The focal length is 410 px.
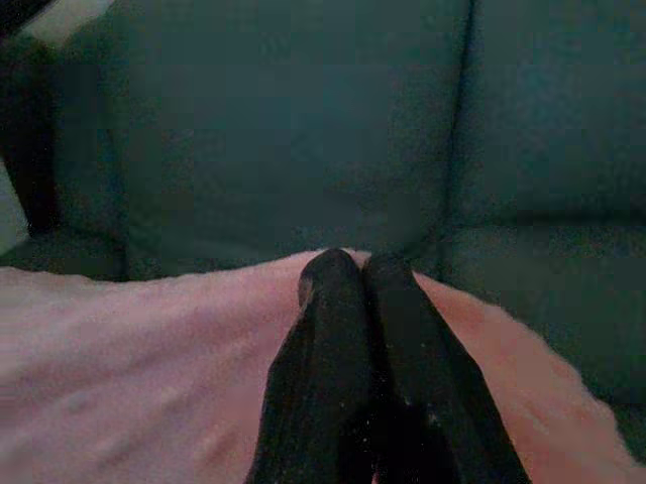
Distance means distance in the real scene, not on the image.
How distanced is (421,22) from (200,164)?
0.342 m

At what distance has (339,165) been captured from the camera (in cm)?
54.6

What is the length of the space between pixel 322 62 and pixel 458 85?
18.3cm

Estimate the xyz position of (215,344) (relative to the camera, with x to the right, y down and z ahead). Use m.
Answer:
(-0.029, 0.028, 0.110)

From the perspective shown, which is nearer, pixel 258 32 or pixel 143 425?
pixel 143 425

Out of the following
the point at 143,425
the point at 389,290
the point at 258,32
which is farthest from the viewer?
the point at 258,32

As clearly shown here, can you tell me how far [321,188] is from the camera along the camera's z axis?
0.556 metres

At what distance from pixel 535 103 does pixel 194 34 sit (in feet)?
1.477

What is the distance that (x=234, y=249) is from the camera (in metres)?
0.592

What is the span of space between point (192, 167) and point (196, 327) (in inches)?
19.67

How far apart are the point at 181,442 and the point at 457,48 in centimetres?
55.5

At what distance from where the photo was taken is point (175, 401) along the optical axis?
10.7 cm

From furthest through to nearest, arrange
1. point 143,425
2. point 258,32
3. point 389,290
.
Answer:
1. point 258,32
2. point 143,425
3. point 389,290

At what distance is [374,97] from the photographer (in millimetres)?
522

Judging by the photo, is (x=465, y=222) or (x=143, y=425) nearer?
(x=143, y=425)

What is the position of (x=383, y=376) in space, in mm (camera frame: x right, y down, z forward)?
(9, 21, 63)

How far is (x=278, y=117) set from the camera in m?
0.534

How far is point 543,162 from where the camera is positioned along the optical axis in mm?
546

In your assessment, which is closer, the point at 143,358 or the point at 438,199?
the point at 143,358

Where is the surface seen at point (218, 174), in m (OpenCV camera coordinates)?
(-0.144, -0.087, 0.567)

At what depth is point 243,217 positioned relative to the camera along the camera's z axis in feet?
1.902

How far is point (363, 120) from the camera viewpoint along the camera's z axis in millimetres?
528

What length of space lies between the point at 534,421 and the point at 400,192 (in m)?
0.482
